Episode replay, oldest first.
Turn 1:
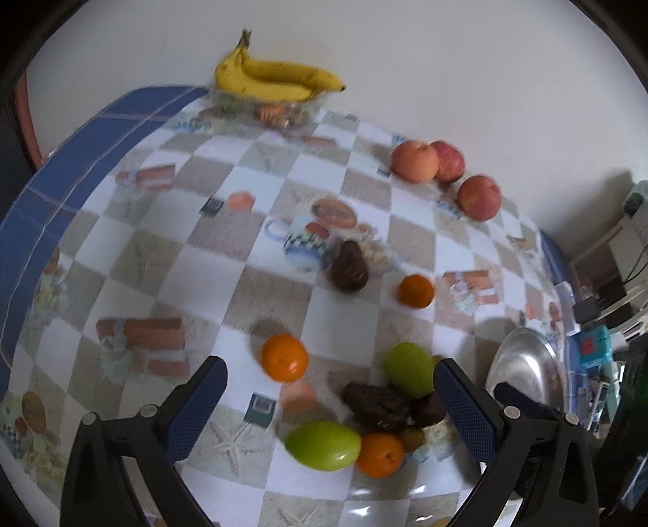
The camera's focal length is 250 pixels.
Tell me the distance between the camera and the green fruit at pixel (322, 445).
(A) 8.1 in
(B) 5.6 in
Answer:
B
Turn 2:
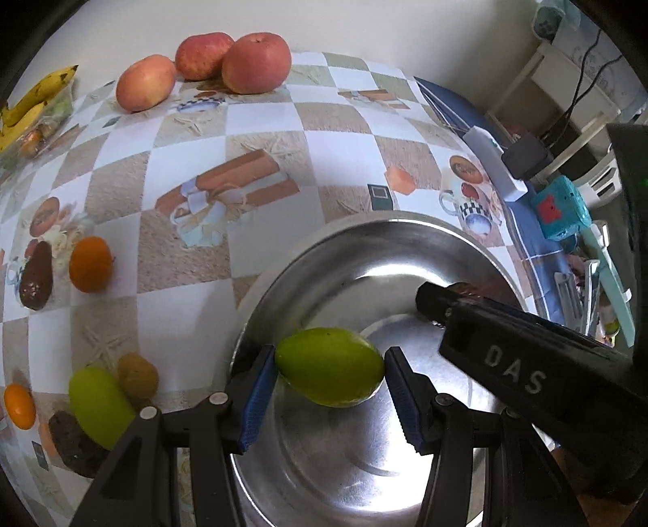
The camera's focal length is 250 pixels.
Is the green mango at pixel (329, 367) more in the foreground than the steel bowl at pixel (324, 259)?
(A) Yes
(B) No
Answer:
A
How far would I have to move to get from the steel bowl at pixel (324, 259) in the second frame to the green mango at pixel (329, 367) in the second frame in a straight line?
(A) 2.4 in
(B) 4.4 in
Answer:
A
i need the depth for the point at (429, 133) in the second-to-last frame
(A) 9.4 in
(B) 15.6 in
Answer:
B
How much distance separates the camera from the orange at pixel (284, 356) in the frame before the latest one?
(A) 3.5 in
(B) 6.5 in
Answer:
B
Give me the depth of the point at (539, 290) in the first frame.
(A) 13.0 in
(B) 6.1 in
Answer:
A
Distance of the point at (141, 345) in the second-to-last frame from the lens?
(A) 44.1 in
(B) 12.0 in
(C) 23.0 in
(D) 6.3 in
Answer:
D
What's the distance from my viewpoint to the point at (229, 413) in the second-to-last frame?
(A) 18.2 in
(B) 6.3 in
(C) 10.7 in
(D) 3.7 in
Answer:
B
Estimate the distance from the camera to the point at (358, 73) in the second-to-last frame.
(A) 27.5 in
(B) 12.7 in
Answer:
B
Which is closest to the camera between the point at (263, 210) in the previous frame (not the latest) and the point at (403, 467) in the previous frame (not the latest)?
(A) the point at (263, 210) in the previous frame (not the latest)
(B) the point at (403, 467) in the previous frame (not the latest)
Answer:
B
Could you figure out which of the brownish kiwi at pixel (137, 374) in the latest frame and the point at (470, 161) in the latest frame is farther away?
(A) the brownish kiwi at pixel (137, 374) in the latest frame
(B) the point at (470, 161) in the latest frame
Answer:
B
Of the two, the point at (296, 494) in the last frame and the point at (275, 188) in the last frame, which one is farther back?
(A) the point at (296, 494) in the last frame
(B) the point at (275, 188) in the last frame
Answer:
B
